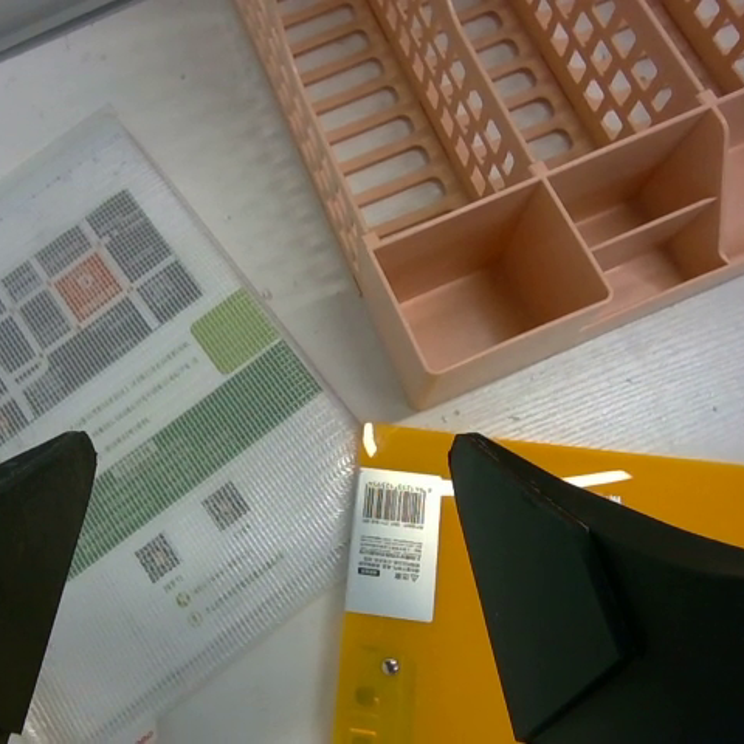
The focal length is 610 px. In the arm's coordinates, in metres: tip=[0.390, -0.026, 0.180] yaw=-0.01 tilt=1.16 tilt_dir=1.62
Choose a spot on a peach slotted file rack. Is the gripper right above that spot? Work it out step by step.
Peach slotted file rack: pixel (540, 171)
Spot straight below the gripper: (326, 501)
Gap right in the picture ≈ 0.102 m
Gap up in the picture ≈ 0.131 m
Picture right, in the arm's axes = (cos(yaw), sin(yaw)) = (cos(-0.01), sin(-0.01)) = (1.000, -0.010)
Picture up, in the arm's axes = (-sin(yaw), cos(yaw)) = (0.010, 1.000)
Move = gap right * picture right + gap up * picture up = 0.102 * (1.000, -0.010) + 0.131 * (0.010, 1.000) = (0.103, 0.130) m
New position = tip + move = (0.390, -0.026) + (0.103, 0.130) = (0.493, 0.104) m
Length of the move = sqrt(0.103^2 + 0.130^2) = 0.166 m
Lined up (within 0.02 m)? 0.166 >= 0.02, so no
